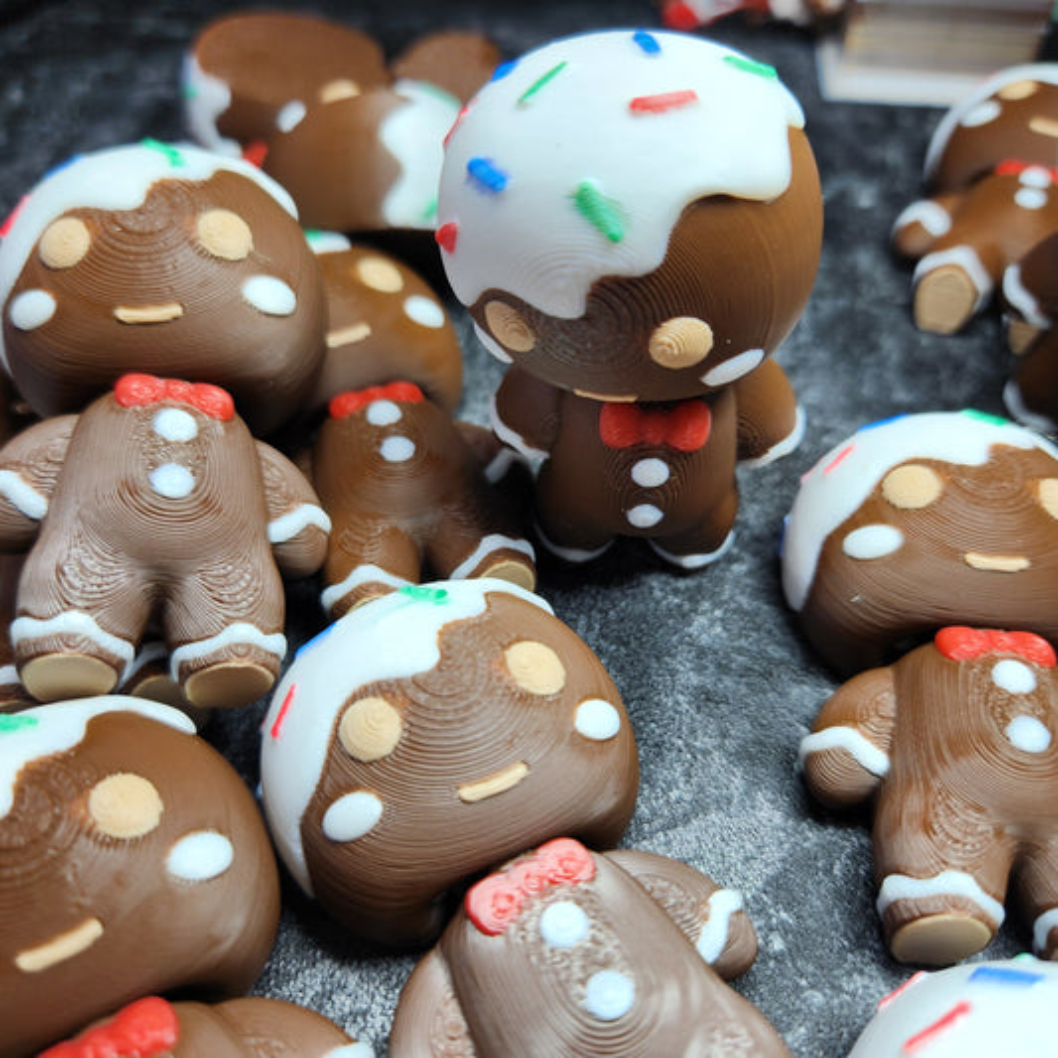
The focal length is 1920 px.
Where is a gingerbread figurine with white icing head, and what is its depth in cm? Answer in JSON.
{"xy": [636, 278], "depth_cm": 23.6}
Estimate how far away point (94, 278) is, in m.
0.26
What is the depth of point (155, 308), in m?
0.26
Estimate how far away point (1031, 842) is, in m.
0.25
